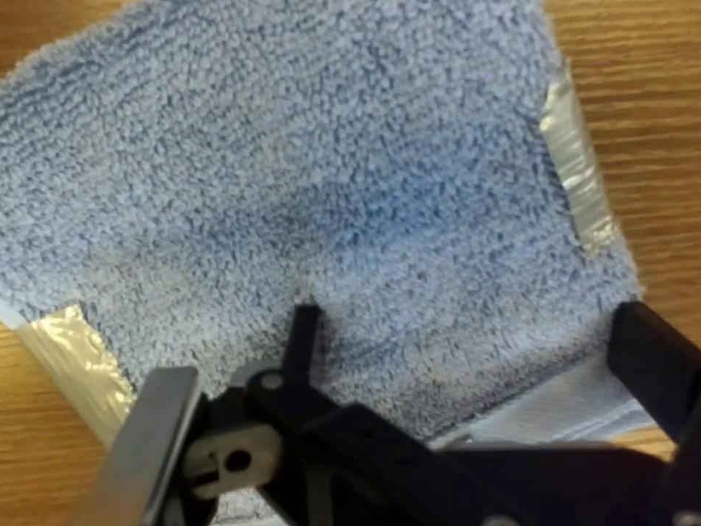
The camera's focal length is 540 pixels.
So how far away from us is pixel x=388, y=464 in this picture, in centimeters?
8.3 cm

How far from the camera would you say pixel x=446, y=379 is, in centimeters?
16.4 cm

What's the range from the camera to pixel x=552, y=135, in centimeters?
14.2 cm

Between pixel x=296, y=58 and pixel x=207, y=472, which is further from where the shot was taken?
pixel x=296, y=58

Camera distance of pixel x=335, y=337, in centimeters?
16.0 cm

